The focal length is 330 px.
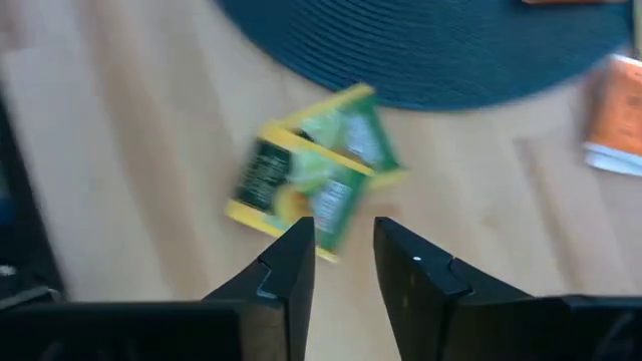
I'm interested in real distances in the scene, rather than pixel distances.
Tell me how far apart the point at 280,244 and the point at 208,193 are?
0.489 feet

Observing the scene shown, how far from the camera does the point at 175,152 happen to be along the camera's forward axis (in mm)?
218

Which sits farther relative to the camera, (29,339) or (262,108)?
(262,108)

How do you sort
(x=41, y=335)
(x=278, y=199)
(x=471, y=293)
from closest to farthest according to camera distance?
1. (x=41, y=335)
2. (x=471, y=293)
3. (x=278, y=199)

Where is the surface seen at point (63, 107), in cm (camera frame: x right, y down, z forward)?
(-17.4, -4.8, 22.0)

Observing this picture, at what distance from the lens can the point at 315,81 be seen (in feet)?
0.709

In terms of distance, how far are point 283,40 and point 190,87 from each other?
0.230ft

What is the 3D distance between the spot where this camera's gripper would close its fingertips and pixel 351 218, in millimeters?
107

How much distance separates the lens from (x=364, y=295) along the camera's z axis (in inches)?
8.44

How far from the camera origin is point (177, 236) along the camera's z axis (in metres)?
0.217

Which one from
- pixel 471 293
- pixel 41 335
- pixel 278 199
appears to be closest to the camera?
pixel 41 335

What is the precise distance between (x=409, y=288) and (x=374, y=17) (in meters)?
0.192

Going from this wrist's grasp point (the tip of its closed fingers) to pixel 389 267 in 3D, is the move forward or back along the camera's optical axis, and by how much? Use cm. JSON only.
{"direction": "back", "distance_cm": 1.9}

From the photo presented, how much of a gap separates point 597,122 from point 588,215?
0.060 m

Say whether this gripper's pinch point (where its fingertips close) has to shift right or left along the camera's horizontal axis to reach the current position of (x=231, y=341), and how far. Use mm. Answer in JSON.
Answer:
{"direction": "left", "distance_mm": 20}

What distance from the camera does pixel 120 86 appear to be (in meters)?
0.219

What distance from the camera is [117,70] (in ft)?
0.721

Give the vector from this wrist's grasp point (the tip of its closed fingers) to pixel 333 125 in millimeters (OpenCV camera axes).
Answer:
(-1, -52, 103)

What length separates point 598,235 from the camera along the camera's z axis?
8.34 inches

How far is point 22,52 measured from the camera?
22.1cm

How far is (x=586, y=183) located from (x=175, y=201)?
27.3cm

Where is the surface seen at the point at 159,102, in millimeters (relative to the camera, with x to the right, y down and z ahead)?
(-107, -51, 219)

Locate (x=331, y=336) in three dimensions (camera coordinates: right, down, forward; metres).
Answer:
(0.008, 0.104, 0.214)

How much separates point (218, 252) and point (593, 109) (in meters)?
0.265

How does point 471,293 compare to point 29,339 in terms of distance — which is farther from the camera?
point 471,293

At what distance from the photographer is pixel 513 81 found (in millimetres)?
213

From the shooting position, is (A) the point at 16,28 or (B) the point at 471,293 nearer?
(B) the point at 471,293
